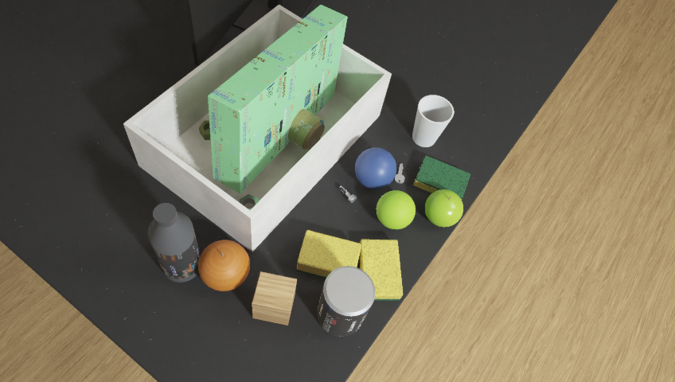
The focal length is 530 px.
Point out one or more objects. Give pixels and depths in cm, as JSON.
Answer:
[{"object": "sponge", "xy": [382, 267], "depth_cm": 85.5}, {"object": "cup", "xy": [435, 112], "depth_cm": 100.6}, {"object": "can", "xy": [345, 300], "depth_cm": 73.1}]

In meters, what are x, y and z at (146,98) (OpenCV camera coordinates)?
(-0.364, -0.176, 1.004)

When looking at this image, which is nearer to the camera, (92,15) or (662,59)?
(92,15)

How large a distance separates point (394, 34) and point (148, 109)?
58.2 centimetres

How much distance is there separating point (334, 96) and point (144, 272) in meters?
0.490

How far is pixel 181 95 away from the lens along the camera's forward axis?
0.894 meters

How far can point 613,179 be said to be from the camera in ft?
6.869

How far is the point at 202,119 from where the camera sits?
99.0cm

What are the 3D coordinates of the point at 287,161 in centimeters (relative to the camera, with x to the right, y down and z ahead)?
(-9.1, -5.5, 96.6)

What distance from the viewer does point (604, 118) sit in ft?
7.404

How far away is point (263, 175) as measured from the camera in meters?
0.944

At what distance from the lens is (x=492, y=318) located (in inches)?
68.34

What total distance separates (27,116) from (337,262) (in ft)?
2.036

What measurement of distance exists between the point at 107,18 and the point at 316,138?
535 mm

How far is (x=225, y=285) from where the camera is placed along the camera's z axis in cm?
78.6

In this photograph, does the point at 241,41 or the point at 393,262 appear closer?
the point at 393,262

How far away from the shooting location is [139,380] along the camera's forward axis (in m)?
1.515

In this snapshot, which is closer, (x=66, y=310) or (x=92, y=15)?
(x=92, y=15)
